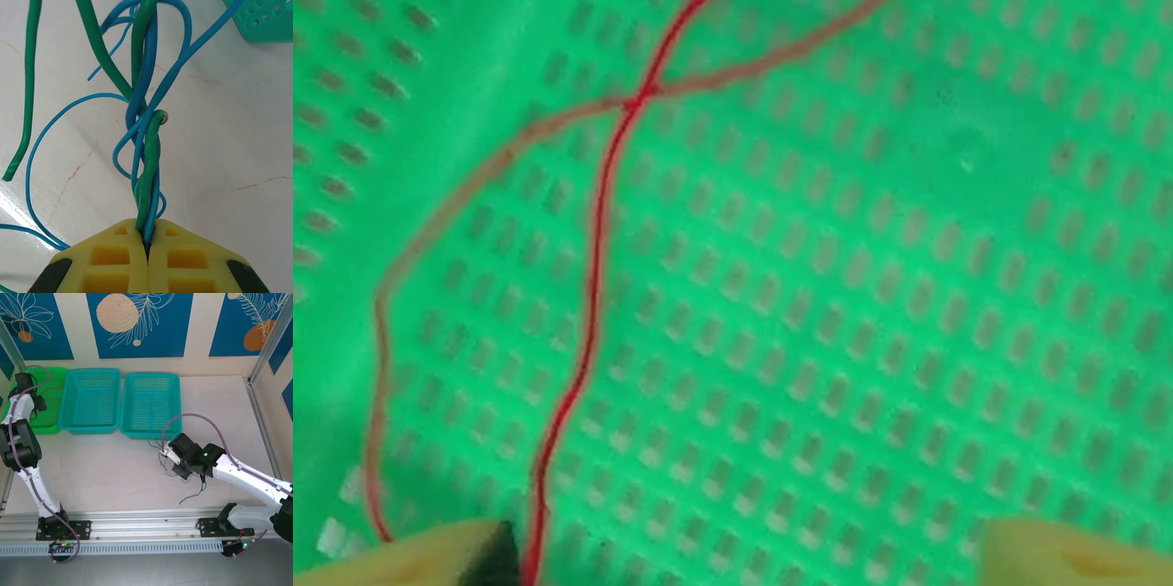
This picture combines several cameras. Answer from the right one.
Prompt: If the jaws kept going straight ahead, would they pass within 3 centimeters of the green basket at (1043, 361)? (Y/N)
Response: N

